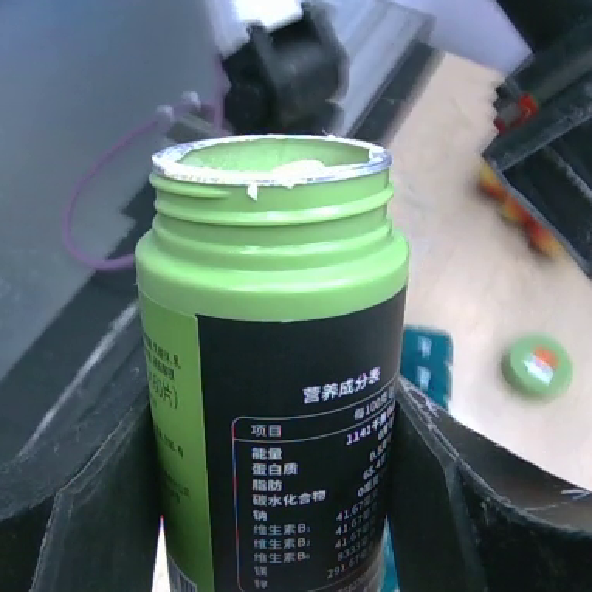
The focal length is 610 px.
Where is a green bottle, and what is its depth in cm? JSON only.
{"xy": [271, 261], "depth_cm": 9.1}
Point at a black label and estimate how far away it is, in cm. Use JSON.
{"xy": [298, 392], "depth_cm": 9.8}
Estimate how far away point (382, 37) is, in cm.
68.1
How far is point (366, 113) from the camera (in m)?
0.625
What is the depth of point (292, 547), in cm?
10.9
